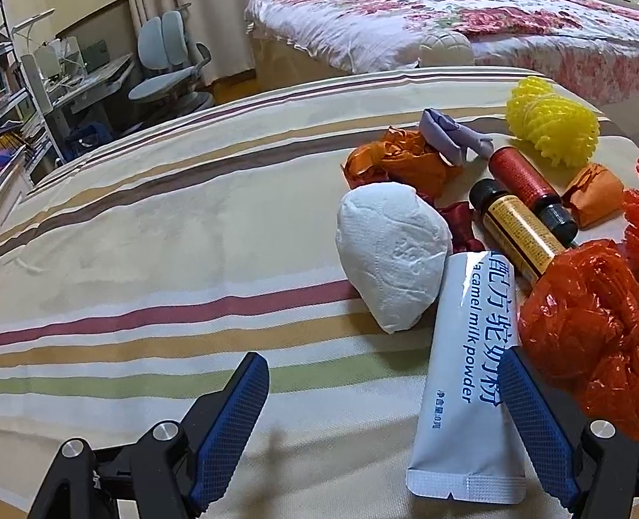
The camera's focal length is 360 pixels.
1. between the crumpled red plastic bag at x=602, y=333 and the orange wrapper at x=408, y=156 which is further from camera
It would be the orange wrapper.
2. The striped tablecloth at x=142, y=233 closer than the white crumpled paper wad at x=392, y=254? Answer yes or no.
No.
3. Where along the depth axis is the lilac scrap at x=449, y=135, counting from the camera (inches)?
It's roughly 7.4 in from the lens.
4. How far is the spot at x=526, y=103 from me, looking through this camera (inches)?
It's about 7.9 in away.
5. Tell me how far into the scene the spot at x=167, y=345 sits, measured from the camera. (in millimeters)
The camera is 165 mm from the spot at x=167, y=345.
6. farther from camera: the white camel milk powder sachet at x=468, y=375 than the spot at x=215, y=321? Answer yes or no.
No.
